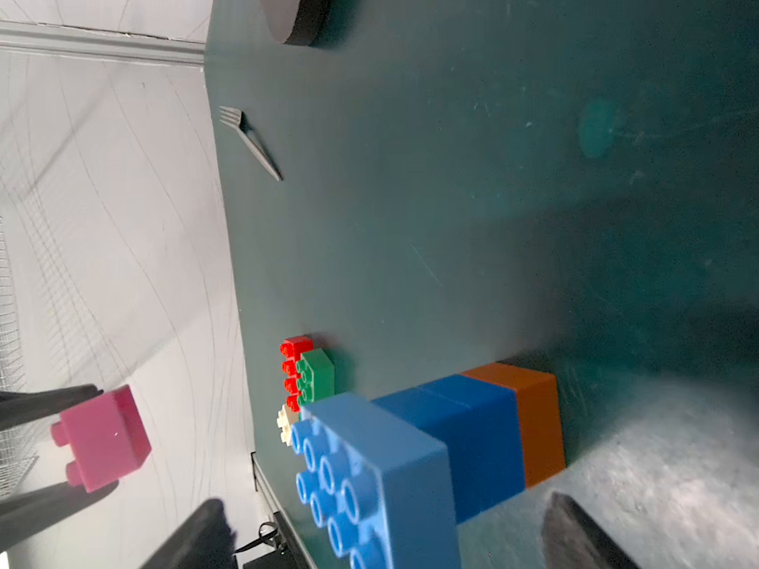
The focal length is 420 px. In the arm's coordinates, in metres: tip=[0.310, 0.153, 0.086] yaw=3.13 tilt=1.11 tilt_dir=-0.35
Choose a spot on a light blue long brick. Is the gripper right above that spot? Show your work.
Light blue long brick: pixel (376, 495)
Going straight down, the gripper lands at: (375, 527)
Gap right in the image ≈ 0.000 m
Gap up in the image ≈ 0.008 m
Image right, in the arm's axes = (cos(yaw), sin(yaw)) = (cos(3.13), sin(3.13)) = (-1.000, 0.012)
Image up, in the arm's axes = (-sin(yaw), cos(yaw)) = (-0.012, -1.000)
Move = gap right · image right + gap up · image up = 0.000 · (-1.000, 0.012) + 0.008 · (-0.012, -1.000) = (0.000, -0.008) m
Goal = tip + move = (0.310, 0.153) + (0.000, -0.008) = (0.310, 0.145) m
Distance to move = √(0.000² + (-0.008)²) = 0.008 m
Lined up (within 0.02 m)? 0.008 < 0.02, so yes
